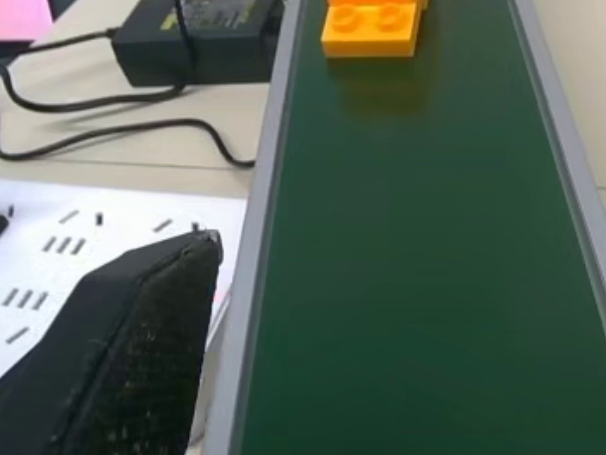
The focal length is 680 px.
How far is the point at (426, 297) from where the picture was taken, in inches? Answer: 6.5
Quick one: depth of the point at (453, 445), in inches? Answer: 5.4
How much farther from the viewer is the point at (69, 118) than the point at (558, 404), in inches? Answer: 10.7
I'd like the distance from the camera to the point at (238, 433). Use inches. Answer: 5.9
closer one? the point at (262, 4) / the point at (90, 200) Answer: point at (90, 200)
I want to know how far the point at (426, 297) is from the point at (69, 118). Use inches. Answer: 12.0
